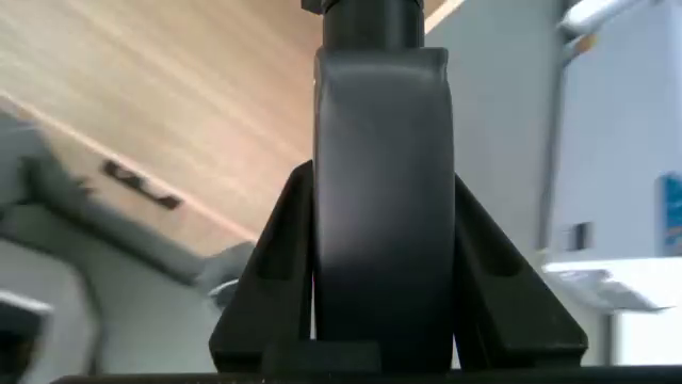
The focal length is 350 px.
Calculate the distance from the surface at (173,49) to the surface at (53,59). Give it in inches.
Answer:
~4.9 inches
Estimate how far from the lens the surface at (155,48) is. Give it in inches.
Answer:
Somewhere near 17.1 inches.
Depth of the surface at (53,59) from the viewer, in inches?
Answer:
Around 14.8 inches.
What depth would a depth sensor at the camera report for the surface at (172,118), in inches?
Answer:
It's about 16.6 inches away.
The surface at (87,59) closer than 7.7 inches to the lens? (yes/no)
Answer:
no
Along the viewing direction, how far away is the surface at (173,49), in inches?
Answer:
Approximately 17.5 inches.
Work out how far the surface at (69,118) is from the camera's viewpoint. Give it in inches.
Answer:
It's 14.6 inches away.
